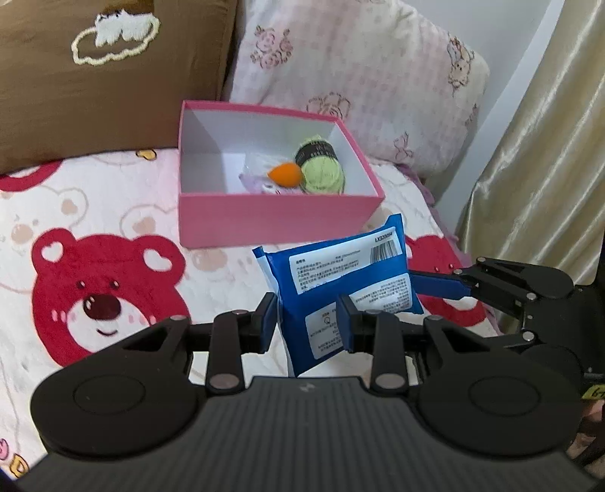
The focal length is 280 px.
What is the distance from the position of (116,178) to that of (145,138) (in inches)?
3.49

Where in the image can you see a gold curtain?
(548,151)

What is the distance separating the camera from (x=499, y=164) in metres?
0.654

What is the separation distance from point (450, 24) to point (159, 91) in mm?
764

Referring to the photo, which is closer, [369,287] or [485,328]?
[369,287]

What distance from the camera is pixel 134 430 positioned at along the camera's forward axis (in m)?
0.039

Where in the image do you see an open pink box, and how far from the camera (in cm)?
(276, 223), 38.1 cm

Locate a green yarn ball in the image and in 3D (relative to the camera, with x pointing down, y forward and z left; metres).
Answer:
[324, 174], at (-0.099, 0.467, -0.033)

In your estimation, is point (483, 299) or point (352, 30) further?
point (352, 30)

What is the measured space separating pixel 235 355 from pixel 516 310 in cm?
17.6

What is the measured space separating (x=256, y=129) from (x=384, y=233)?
0.364m

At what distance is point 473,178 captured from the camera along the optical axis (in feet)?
3.072

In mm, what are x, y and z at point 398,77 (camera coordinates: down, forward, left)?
(-326, 502, -195)

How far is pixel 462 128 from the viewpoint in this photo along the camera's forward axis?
642 mm

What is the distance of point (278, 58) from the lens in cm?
41.6

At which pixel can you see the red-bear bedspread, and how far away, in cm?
(95,295), 28.1 cm

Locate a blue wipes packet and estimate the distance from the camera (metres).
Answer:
(340, 280), 0.173 metres

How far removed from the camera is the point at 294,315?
15.5cm

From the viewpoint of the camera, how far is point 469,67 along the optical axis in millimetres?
511

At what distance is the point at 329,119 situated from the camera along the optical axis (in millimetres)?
506

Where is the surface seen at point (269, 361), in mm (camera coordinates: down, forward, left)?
(158, 321, 44)

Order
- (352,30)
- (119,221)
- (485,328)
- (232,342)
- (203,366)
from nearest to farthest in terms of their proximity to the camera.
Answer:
(232,342)
(203,366)
(119,221)
(352,30)
(485,328)
